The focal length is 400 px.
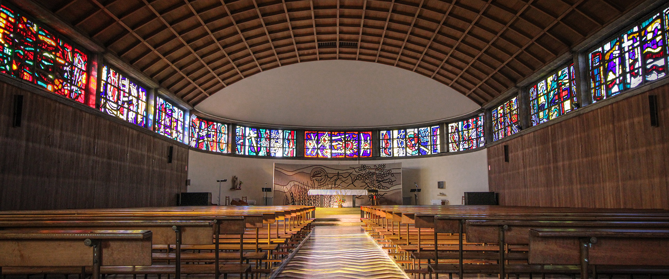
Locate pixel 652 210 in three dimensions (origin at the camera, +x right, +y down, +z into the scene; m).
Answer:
(5.19, 1.16, 6.59)

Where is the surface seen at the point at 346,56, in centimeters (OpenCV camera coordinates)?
(53, -366, 1778)

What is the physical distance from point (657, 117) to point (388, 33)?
898cm

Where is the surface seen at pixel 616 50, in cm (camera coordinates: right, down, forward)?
(713, -226, 1020)

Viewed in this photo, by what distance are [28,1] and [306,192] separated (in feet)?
51.6

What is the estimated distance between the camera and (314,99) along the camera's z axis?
21.3m

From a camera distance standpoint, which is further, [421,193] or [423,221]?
[421,193]

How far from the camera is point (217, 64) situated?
1595 centimetres

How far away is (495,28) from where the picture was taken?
42.5ft

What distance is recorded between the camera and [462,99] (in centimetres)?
1925

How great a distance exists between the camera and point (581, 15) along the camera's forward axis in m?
10.7

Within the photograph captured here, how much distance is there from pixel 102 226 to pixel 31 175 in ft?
28.9

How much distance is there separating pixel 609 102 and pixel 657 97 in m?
1.54

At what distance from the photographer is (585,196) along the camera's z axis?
11078 millimetres

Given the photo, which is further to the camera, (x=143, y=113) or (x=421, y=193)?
(x=421, y=193)

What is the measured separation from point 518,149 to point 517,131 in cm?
74

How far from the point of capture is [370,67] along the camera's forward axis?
754 inches

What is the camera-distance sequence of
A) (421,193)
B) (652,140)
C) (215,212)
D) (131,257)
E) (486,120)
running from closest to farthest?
(131,257)
(215,212)
(652,140)
(486,120)
(421,193)

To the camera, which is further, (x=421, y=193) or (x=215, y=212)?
(x=421, y=193)

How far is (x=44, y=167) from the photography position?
9688 millimetres

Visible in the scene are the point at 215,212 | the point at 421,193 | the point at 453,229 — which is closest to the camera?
the point at 453,229

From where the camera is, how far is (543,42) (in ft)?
40.8

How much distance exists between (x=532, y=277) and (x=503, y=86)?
13.2 meters
